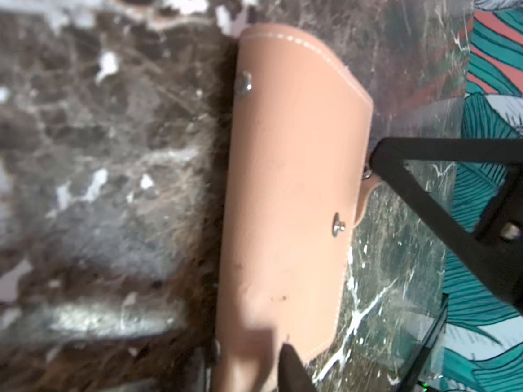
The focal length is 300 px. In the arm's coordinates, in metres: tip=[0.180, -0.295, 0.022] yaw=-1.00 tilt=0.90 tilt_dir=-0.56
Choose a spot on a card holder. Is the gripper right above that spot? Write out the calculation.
Card holder: pixel (293, 190)
Where the gripper would land: (236, 363)
Offset right in the picture ~ 0.017 m
Offset up in the picture ~ 0.050 m
Picture right, in the arm's axes = (cos(yaw), sin(yaw)) = (cos(-1.00), sin(-1.00)) = (0.540, -0.841)
Picture up, in the arm's axes = (-sin(yaw), cos(yaw)) = (0.841, 0.540)
Move = offset right * picture right + offset up * picture up = 0.017 * (0.540, -0.841) + 0.050 * (0.841, 0.540) = (0.051, 0.013) m
Goal = tip + move = (0.180, -0.295) + (0.051, 0.013) = (0.231, -0.282) m
Distance to move = sqrt(0.051**2 + 0.013**2) = 0.053 m
Lined up (within 0.02 m)? 0.053 >= 0.02, so no
